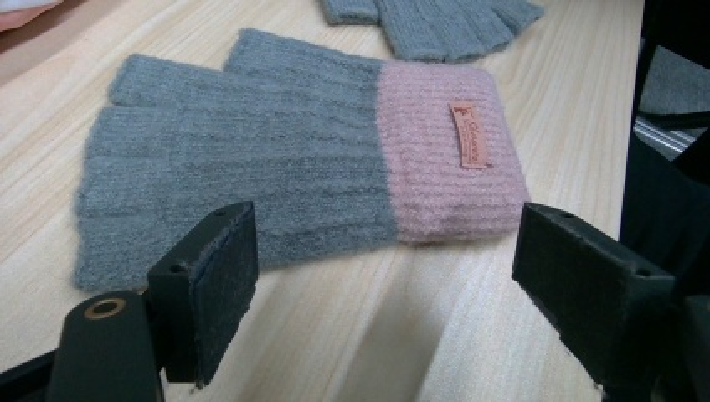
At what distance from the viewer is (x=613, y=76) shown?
0.21 m

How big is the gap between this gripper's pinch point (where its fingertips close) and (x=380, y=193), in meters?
0.03

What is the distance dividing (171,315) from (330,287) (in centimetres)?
6.7

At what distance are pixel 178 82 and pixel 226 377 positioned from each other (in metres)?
0.12

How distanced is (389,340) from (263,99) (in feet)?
0.35

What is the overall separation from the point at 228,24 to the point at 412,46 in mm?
91

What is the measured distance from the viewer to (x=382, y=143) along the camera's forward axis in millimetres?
153

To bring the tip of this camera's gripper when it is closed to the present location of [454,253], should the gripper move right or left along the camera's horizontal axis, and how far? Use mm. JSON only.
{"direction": "right", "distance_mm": 28}

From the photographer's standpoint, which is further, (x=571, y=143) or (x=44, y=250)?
(x=571, y=143)

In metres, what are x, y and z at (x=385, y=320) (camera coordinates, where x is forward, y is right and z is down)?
(0.122, 0.010, 0.040)

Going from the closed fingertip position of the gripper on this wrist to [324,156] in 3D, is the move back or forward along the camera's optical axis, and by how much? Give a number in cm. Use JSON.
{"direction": "forward", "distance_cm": 3.1}

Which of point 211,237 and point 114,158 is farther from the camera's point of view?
point 114,158

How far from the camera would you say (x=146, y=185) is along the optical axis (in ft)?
0.42

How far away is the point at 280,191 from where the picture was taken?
5.35 inches

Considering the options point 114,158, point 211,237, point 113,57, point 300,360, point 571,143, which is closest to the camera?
point 211,237

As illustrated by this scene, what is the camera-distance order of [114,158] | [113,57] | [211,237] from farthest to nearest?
[113,57]
[114,158]
[211,237]

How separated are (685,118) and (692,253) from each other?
1.45m

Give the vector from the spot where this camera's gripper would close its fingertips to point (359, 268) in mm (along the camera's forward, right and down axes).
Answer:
(15, -8, 16)

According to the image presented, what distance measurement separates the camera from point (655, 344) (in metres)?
0.07

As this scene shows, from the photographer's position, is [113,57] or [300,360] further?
[113,57]

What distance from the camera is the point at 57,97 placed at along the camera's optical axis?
13.9cm

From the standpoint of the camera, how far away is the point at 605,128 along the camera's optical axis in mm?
185

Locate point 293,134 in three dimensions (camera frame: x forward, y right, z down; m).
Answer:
(0.146, -0.025, -0.027)

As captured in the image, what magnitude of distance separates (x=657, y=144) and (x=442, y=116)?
1461 millimetres

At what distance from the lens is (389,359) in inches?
4.59

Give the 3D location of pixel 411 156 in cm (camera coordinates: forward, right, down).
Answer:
(14.9, 2.3, -1.8)

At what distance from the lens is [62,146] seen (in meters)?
0.13
